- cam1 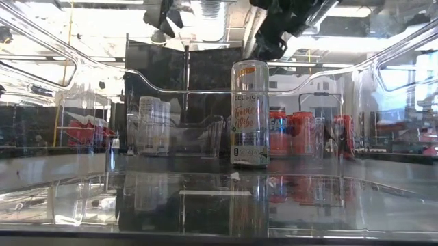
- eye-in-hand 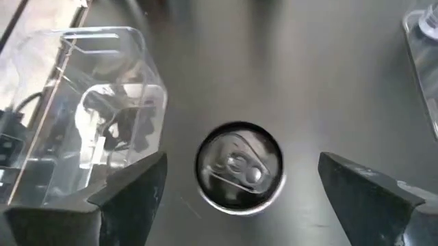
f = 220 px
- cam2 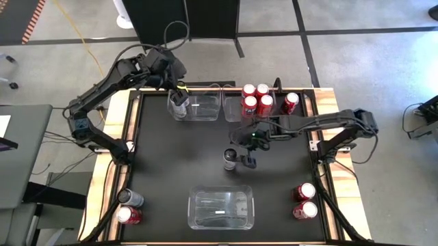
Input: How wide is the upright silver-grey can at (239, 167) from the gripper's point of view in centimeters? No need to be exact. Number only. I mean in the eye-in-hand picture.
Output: 11
